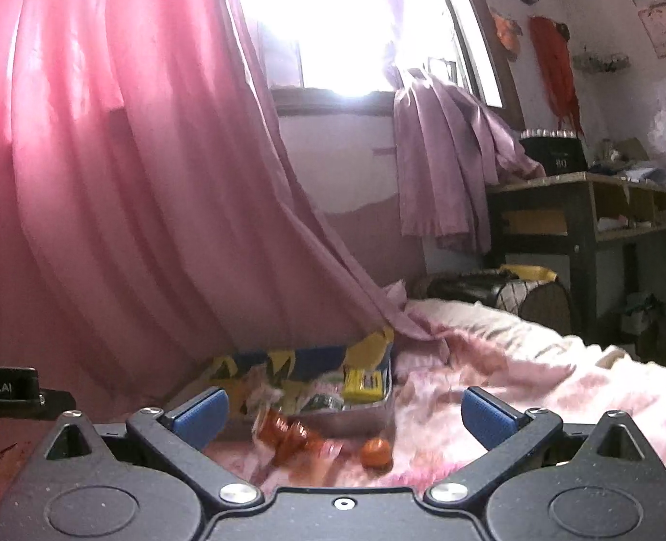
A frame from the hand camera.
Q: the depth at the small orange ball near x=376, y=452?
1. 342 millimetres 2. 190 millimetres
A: 1. 342 millimetres
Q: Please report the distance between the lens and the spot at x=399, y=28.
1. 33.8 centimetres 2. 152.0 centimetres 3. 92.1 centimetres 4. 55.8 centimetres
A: 3. 92.1 centimetres
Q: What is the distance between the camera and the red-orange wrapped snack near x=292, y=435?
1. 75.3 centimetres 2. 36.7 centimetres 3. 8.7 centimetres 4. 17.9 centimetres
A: 2. 36.7 centimetres
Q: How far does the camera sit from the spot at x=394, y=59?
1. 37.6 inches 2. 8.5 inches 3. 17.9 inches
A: 1. 37.6 inches
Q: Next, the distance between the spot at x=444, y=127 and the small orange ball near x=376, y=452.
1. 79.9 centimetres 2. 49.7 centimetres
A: 1. 79.9 centimetres
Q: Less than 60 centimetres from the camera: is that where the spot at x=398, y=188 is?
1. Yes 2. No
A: 2. No
